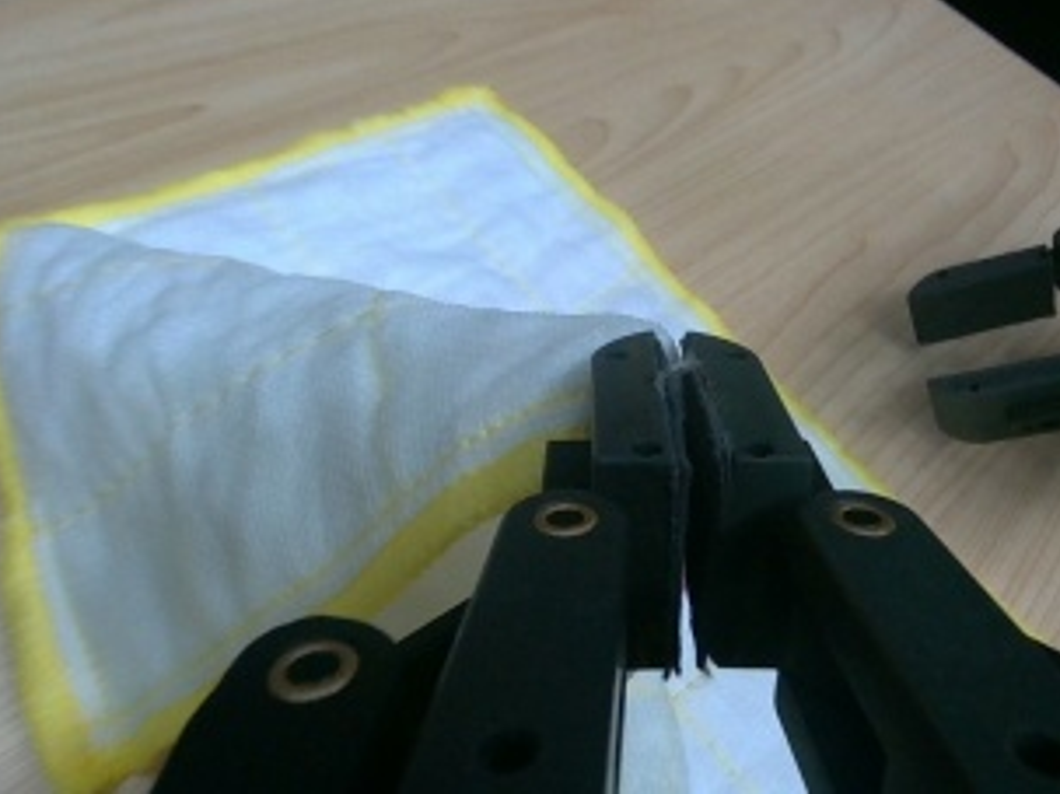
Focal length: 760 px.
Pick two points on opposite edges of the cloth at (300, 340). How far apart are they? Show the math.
Physical size ~ 18.1 cm
Endpoints: (5, 543), (561, 161)
Size in pixels = sqrt((561 - 5)**2 + (543 - 161)**2) = 675 px
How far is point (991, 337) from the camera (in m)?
0.268
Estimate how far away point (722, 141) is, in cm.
28.9
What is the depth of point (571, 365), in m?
0.126
